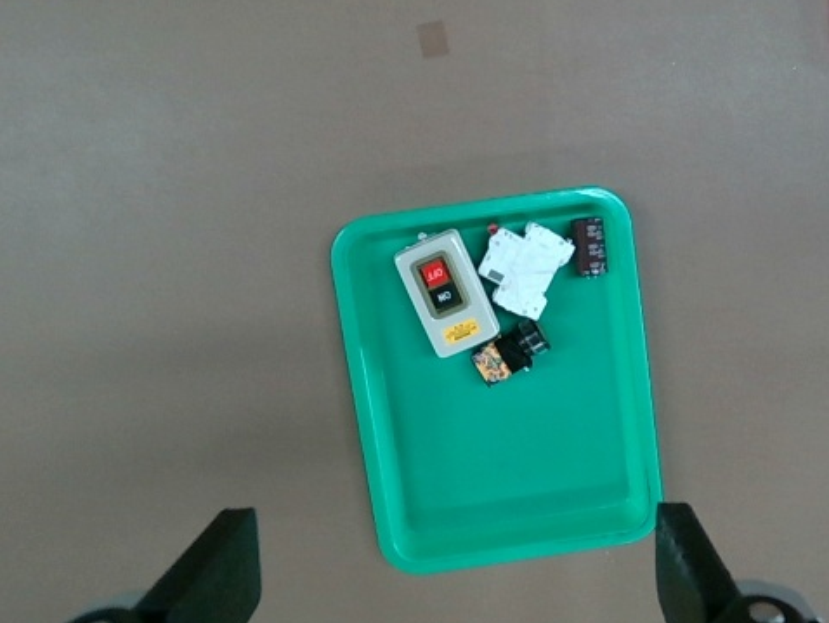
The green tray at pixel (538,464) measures 262 mm across.
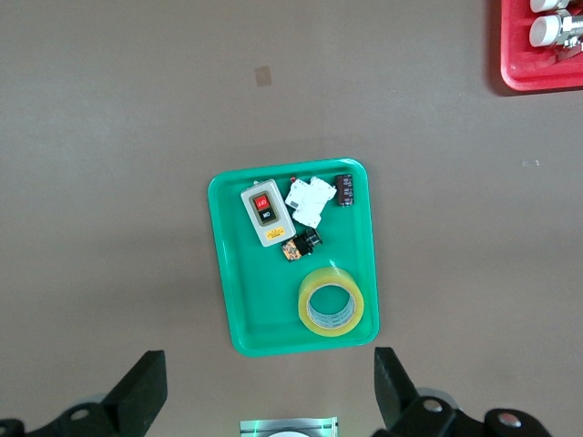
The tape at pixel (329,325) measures 107 mm across.
